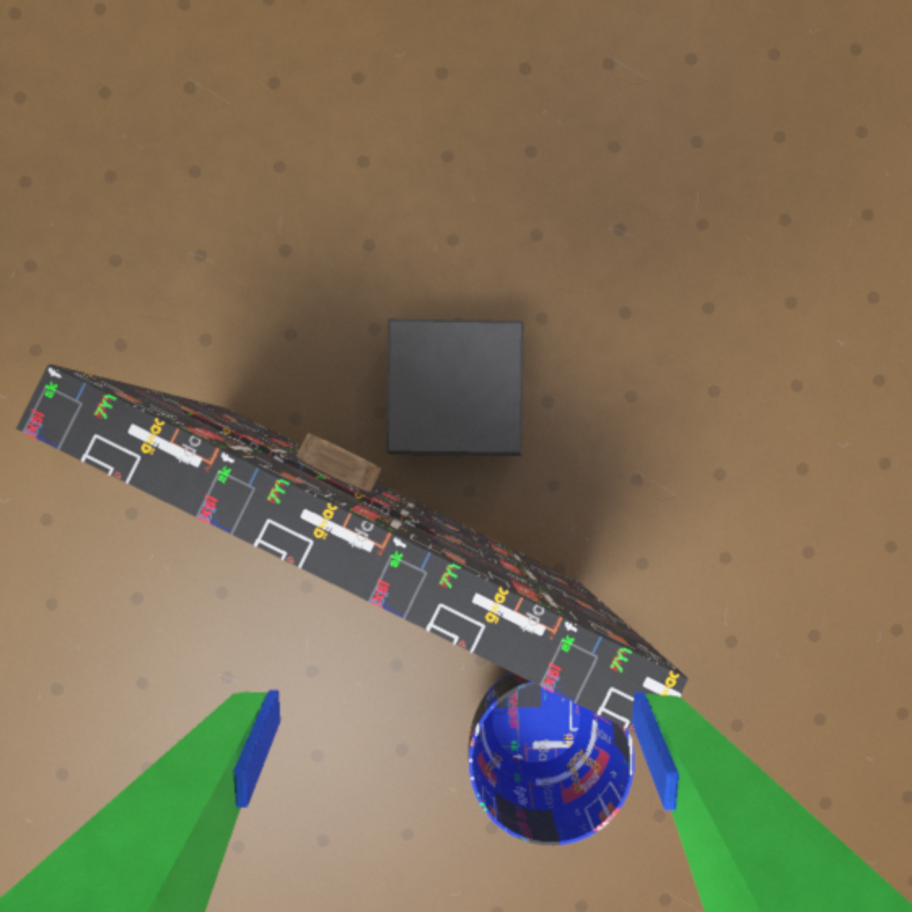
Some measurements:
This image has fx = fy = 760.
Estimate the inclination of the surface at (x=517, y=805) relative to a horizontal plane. Roughly 82°.
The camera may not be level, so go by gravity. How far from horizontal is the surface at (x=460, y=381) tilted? Roughly 0°.
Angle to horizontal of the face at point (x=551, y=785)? Roughly 69°.
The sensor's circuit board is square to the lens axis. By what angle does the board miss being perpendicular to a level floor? Roughly 89°.
